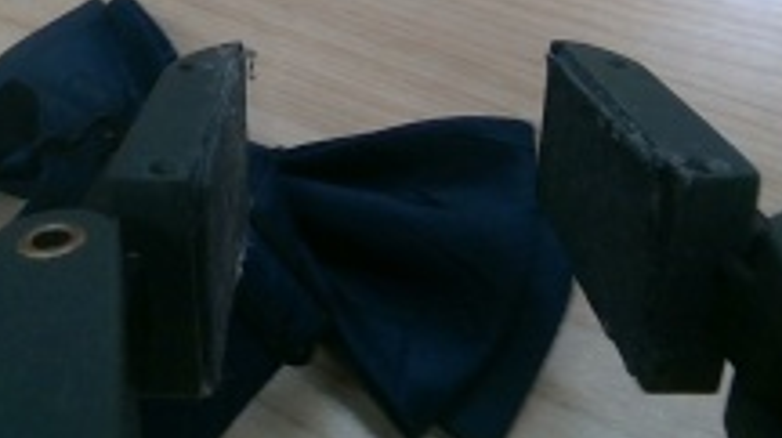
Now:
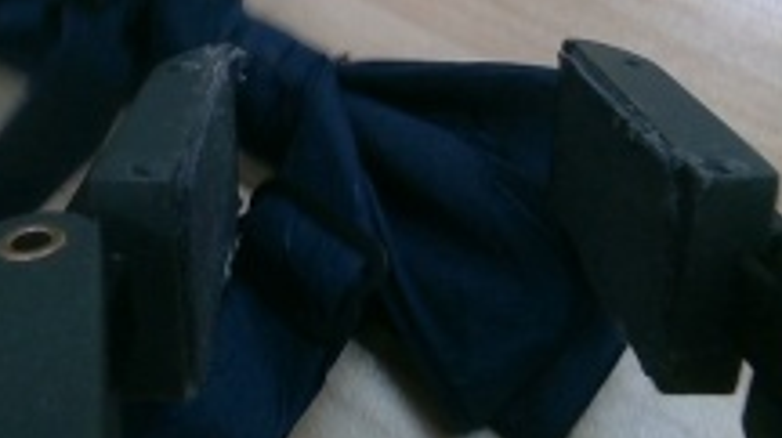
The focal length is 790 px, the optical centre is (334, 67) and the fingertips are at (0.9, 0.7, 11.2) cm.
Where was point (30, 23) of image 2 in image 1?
[19, 166]
